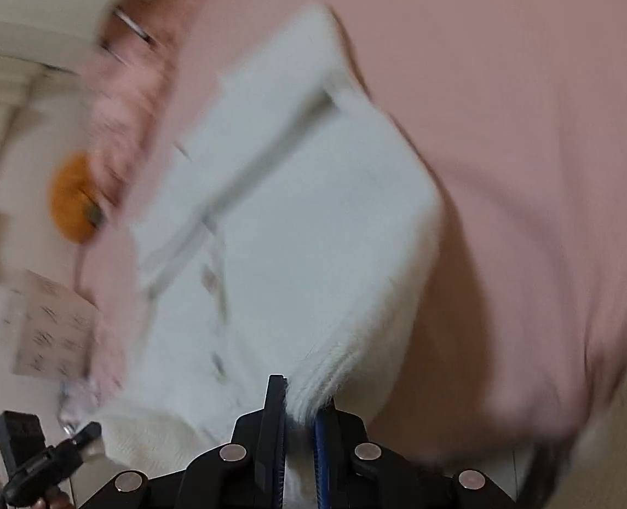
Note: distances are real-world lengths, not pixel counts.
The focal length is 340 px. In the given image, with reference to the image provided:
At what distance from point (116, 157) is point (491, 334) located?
3.066 feet

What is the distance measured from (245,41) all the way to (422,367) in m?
0.54

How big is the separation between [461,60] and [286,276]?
7.78 inches

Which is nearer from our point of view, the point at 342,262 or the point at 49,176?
the point at 342,262

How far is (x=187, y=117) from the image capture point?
1.843ft

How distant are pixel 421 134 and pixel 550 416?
0.18 m

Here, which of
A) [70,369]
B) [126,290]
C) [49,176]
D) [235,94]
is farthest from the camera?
[49,176]

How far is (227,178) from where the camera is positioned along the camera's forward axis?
0.35 m

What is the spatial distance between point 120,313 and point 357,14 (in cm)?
65.7

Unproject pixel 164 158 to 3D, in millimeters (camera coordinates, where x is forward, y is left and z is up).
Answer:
(596, 284, 195)

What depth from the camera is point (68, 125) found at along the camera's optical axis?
1.34 m

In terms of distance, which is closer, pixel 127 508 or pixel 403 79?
pixel 127 508

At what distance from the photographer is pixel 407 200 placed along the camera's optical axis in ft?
0.61

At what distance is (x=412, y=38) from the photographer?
226 millimetres

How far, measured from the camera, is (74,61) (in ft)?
4.36

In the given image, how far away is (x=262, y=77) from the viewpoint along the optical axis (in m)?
0.35

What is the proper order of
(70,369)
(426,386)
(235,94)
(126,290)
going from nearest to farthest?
(426,386) → (235,94) → (126,290) → (70,369)

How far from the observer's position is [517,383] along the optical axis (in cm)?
12.6

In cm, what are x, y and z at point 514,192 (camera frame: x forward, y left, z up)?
(15.1, -10.3, 3.5)

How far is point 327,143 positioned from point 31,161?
1626 mm

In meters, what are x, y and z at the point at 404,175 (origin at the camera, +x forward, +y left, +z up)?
(0.195, -0.054, 0.048)

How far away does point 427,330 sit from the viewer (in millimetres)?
169

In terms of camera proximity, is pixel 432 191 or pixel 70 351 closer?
pixel 432 191
